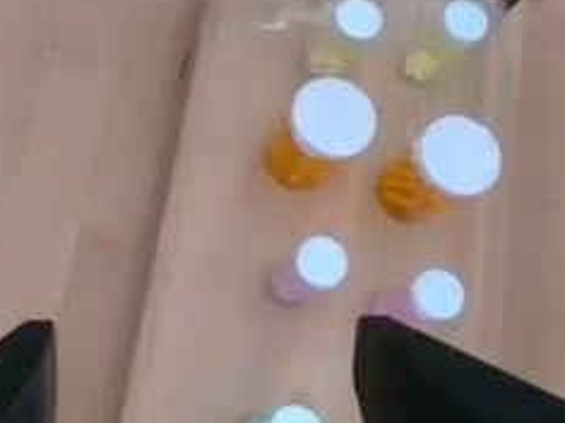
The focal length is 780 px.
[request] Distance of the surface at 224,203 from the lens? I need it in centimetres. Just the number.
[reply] 46.3
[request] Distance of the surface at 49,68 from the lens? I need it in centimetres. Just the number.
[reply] 50.1
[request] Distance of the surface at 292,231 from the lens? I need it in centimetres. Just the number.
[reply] 46.9
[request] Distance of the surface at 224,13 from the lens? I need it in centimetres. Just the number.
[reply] 49.8
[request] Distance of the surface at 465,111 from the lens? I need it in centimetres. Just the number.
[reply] 52.7
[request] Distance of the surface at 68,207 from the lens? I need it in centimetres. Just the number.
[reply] 47.8
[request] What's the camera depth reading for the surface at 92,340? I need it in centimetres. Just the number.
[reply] 45.9
